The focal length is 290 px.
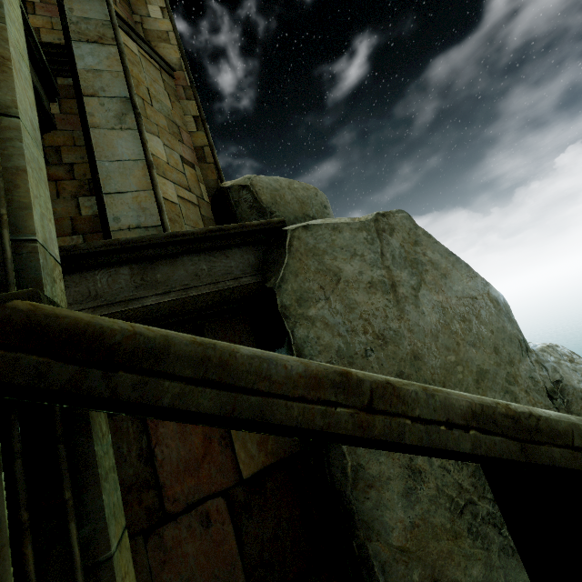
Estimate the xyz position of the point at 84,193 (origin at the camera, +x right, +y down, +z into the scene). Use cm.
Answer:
(-312, -147, 438)

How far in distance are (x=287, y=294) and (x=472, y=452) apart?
2711 mm

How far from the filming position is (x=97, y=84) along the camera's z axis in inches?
175

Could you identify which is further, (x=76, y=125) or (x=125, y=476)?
(x=76, y=125)

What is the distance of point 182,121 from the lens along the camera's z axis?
612 cm

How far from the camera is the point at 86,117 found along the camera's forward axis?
4.20 m

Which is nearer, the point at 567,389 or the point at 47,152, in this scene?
the point at 567,389

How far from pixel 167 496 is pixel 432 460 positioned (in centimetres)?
288

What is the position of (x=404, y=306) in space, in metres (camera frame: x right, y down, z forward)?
(1.46, 0.19, 3.75)

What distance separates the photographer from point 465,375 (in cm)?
372

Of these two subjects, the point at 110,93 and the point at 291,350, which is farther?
the point at 110,93

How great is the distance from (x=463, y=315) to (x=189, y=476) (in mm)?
3973

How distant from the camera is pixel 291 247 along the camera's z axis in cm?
378

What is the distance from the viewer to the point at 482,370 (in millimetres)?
3836

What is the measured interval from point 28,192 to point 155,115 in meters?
5.18

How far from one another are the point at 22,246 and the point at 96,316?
1.86 feet

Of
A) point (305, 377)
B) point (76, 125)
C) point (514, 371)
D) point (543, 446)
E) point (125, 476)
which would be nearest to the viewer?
point (305, 377)

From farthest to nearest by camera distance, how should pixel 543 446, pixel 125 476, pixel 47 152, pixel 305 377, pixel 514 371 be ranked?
pixel 47 152 > pixel 514 371 > pixel 125 476 > pixel 543 446 > pixel 305 377

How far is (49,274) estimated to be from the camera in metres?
1.15

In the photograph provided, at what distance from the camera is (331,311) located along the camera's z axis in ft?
11.8

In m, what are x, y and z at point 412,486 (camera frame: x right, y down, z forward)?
(1.32, 2.11, 3.15)

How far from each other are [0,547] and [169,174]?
5181 mm

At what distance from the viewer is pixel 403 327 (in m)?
3.63
